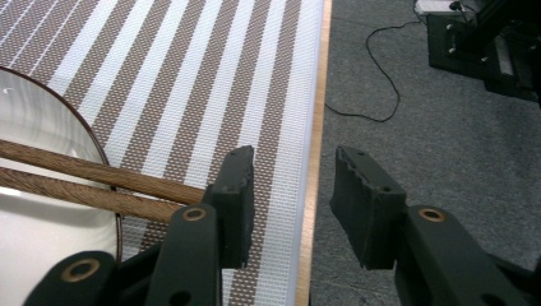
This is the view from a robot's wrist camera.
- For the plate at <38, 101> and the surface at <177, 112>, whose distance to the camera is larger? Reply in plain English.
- The surface at <177, 112> is further away.
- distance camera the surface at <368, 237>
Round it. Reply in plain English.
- The depth is 7cm.
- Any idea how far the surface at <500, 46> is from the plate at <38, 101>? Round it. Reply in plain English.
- Around 159cm, point to point.
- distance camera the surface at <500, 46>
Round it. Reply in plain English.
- 119cm or so.
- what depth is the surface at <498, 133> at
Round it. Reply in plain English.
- Approximately 101cm.
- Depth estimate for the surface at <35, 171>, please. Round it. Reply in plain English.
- It's roughly 12cm from the lens.
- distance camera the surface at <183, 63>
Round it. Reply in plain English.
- 17cm.
